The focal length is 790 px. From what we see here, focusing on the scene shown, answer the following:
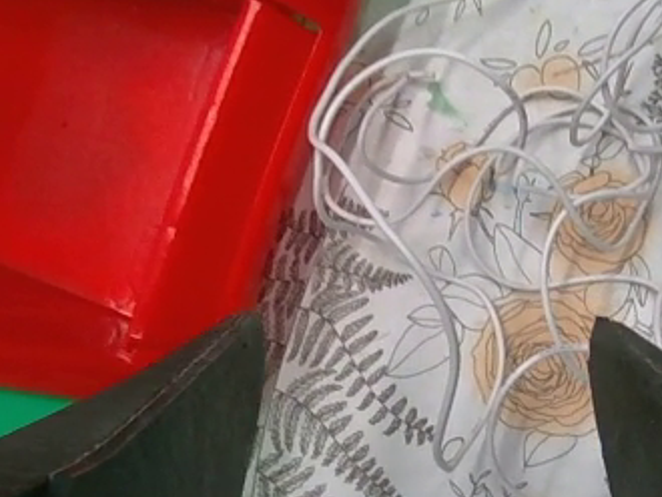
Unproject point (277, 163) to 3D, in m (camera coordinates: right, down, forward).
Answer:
(-0.013, -0.022, 0.206)

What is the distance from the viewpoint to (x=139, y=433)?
0.092 metres

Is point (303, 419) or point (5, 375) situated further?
point (303, 419)

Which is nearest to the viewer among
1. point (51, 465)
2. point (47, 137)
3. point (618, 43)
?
point (51, 465)

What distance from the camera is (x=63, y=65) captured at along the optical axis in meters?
0.265

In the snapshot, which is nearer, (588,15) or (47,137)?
(588,15)

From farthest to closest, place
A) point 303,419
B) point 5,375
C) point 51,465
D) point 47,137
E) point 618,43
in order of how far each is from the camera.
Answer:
point 47,137 > point 303,419 > point 618,43 > point 5,375 > point 51,465

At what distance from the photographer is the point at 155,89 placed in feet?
0.831

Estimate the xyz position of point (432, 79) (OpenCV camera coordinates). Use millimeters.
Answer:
(30, -49, 228)

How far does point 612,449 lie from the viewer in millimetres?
126

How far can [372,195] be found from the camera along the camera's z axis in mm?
231

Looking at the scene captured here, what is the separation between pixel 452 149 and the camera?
0.224 metres

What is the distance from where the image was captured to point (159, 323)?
199 millimetres

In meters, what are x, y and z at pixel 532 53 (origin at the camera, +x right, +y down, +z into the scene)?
(0.058, -0.056, 0.219)

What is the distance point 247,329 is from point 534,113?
118 millimetres

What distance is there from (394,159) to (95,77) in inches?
4.02

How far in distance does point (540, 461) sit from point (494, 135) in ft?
0.302

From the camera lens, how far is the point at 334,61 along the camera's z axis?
0.212 metres

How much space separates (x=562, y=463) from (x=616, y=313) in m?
0.043

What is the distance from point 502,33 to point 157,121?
0.109m

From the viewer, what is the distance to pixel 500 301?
216mm

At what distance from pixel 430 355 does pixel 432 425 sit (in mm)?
20

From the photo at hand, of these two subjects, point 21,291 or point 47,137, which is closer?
point 21,291
